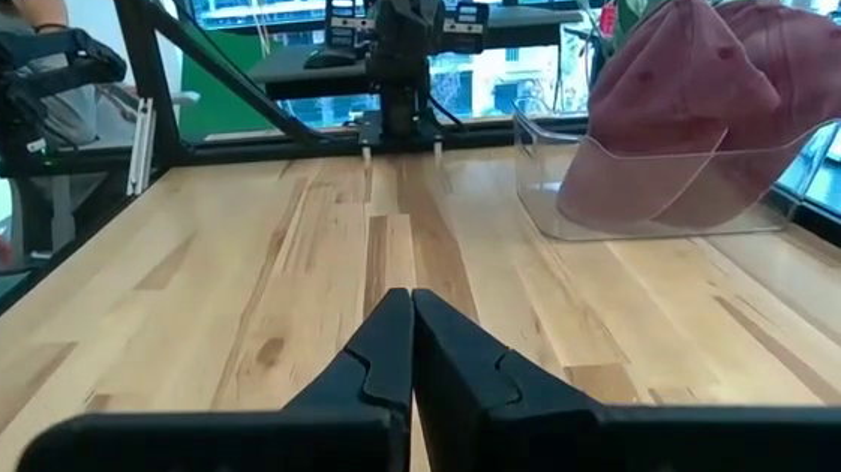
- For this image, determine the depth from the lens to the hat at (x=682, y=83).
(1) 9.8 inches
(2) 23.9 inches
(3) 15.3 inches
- 3
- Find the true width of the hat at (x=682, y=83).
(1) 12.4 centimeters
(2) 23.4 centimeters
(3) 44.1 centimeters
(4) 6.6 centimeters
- 1
